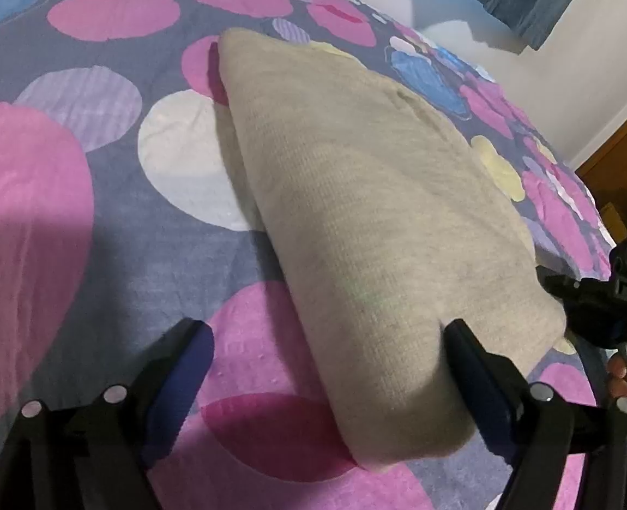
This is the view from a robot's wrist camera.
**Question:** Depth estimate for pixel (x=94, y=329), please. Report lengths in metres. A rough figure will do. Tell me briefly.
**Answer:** Pixel (x=94, y=329) sits 0.09 metres from the camera.

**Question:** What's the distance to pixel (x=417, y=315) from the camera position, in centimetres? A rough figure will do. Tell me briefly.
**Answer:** The distance from the camera to pixel (x=417, y=315) is 10 centimetres.

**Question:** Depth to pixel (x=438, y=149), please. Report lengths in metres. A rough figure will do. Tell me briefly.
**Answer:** Looking through the camera, pixel (x=438, y=149) is about 0.20 metres away.

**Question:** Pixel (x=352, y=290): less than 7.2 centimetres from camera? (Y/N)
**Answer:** N

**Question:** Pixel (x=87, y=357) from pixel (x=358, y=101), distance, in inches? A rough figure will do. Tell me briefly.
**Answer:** Measured in 3D, the distance from pixel (x=87, y=357) to pixel (x=358, y=101) is 8 inches.

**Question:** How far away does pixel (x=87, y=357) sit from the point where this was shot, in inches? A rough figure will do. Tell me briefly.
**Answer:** Pixel (x=87, y=357) lies at roughly 3 inches from the camera.

